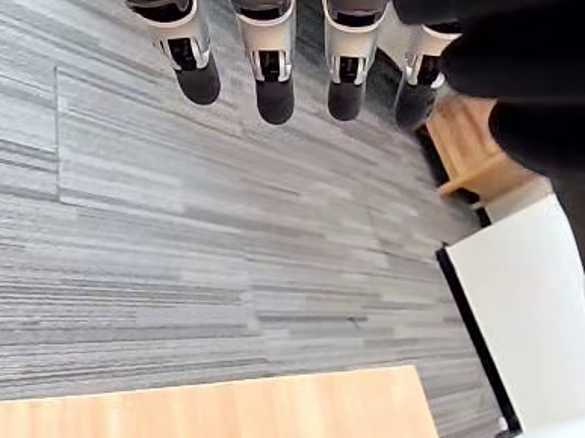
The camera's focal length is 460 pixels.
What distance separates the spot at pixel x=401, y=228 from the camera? Approximately 171.6 centimeters
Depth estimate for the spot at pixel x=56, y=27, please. Approximately 107.4 centimeters
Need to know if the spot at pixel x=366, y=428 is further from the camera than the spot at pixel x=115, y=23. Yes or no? No
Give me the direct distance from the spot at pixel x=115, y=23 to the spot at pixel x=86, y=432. Approximately 116.1 centimeters
